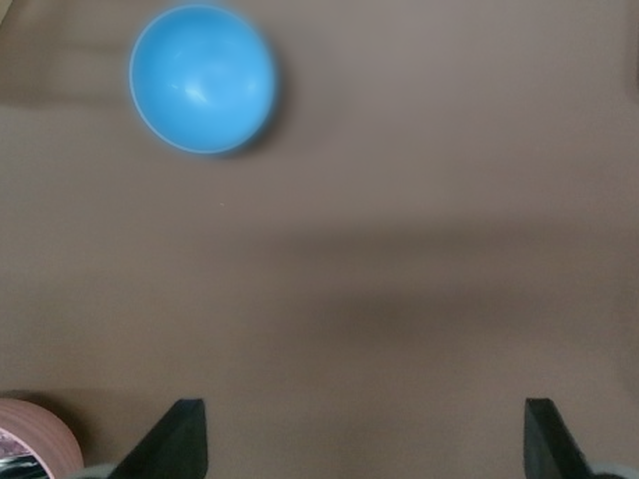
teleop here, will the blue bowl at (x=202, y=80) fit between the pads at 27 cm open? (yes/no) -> Yes.
